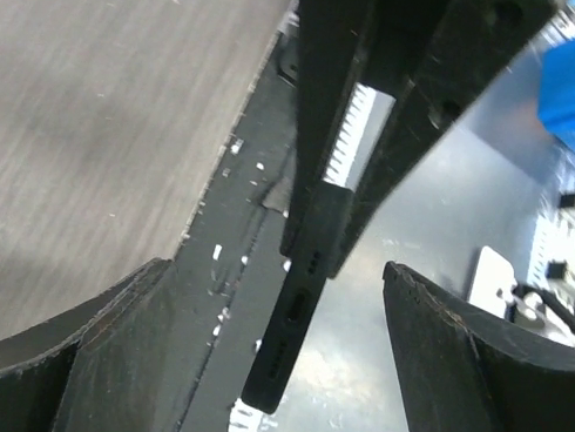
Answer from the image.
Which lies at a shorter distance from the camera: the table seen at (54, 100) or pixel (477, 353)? Pixel (477, 353)
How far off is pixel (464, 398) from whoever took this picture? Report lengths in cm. 8.1 cm
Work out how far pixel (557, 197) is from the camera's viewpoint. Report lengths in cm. 69.5 cm
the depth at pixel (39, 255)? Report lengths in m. 0.322 m
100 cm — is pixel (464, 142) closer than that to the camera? Yes
